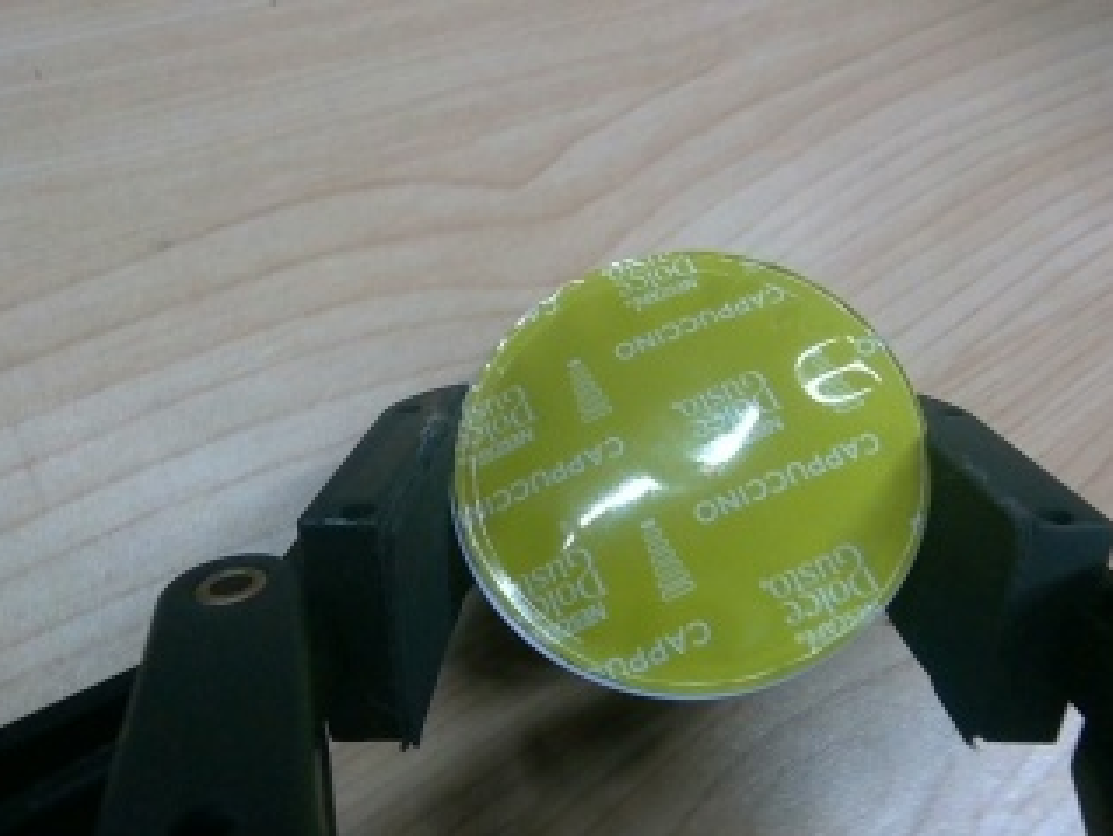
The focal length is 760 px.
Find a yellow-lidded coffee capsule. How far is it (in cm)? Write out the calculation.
Location: (694, 463)
Opposite edges: (456, 475), (925, 475)
Size in pixels = 925 - 456 = 469 px
Actual size: about 4.8 cm
Depth = focal length * actual size / size in pixels = 760 * 4.8 / 469 = 7.8 cm
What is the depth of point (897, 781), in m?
0.110
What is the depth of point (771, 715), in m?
0.112
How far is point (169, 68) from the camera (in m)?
0.155
